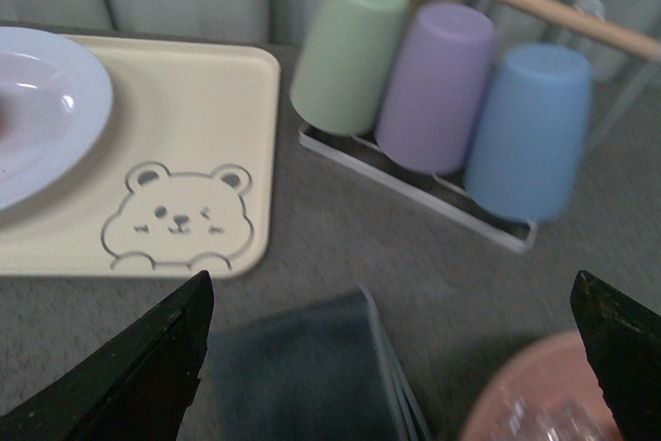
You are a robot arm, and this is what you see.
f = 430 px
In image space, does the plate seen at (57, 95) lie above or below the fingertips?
Above.

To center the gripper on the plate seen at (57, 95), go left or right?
Left.

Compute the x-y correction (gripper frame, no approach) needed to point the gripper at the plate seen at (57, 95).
Left 11.6in and down 2.6in.

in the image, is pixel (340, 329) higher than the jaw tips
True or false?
False.

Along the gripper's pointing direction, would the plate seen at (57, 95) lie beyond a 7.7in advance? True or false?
True.

